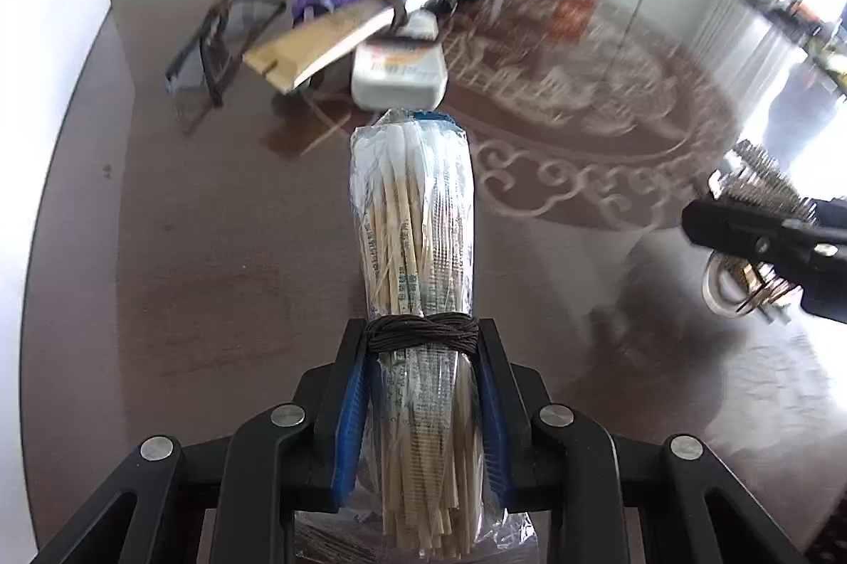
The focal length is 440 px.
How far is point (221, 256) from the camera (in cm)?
16.2
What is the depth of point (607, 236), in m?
0.194
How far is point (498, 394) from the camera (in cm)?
8.5
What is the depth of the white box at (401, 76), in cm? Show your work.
Physical span ≈ 4.9 cm
Edges: (351, 76), (447, 76)
Span in the image = 447 - 351 = 96 px
Distance from the camera = focal length * physical span / span in the image = 440 * 4.9 / 96 = 22.5 cm
